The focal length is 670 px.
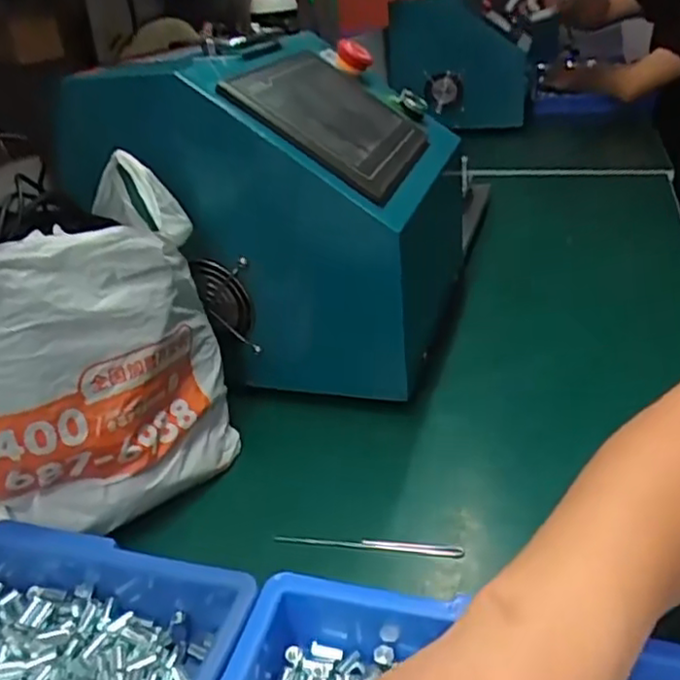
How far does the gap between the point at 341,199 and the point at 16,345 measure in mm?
252

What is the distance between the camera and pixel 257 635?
35.1cm

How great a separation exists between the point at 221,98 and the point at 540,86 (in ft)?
4.435

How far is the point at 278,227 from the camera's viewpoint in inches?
23.26

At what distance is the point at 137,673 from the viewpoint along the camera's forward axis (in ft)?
1.151

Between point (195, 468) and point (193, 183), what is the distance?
9.59 inches

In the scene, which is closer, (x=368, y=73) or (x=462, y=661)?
(x=462, y=661)

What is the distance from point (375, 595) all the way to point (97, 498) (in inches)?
7.86

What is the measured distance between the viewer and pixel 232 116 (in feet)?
1.594

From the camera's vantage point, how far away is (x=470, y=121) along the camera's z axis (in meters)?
1.542

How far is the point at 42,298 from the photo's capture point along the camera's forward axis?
0.387 meters

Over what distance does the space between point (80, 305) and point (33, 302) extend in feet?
0.090

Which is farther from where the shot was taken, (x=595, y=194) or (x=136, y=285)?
(x=595, y=194)

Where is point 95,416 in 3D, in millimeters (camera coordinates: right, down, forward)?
(-154, 48, 420)

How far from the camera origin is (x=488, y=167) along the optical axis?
1.190 meters

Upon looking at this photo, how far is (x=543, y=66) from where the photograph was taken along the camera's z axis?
6.124 ft

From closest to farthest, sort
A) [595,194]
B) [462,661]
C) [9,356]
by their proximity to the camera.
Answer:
1. [462,661]
2. [9,356]
3. [595,194]

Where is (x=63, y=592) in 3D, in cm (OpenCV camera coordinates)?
(-16.8, 15.3, 40.4)

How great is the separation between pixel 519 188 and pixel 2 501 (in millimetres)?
901

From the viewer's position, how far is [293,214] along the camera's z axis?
561 mm

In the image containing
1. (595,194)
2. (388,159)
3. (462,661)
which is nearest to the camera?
(462,661)

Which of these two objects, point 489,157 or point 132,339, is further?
point 489,157

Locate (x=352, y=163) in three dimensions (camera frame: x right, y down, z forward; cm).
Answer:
(0.9, -13.7, 52.0)
